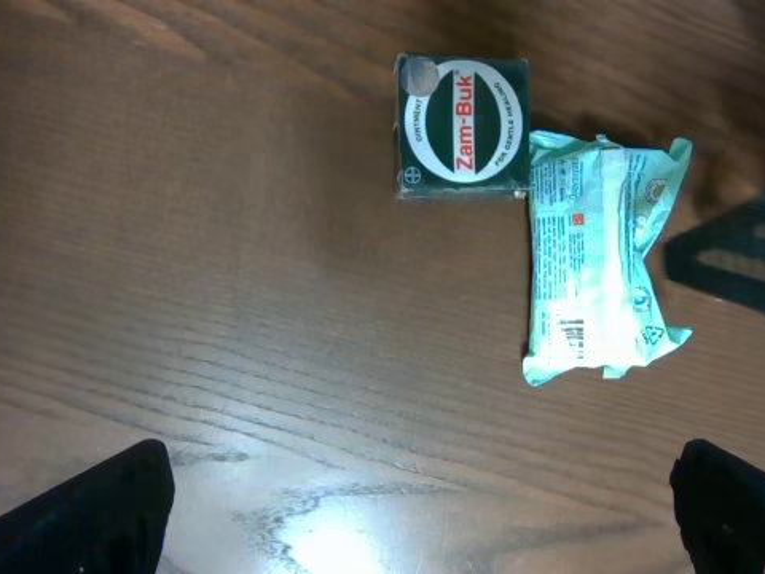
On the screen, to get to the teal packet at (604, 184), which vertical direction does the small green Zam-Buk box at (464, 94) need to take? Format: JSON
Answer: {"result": "down"}
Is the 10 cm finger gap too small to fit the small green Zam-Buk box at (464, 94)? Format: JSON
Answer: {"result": false}
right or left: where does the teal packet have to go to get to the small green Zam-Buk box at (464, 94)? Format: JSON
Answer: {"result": "left"}
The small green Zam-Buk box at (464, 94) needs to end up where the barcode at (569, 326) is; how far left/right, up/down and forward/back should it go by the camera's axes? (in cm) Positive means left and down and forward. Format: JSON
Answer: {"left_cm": -4.9, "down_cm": 10.7, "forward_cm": 0.4}
